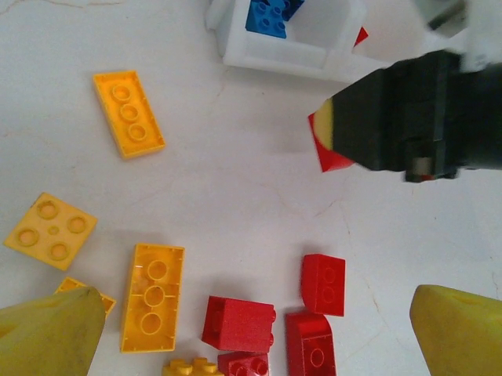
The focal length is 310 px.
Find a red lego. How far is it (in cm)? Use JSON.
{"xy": [238, 325], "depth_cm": 20.4}
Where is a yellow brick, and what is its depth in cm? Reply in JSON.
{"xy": [51, 233], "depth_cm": 16.1}
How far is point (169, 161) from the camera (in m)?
0.242
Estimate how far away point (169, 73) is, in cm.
26.1
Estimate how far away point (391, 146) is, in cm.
18.2
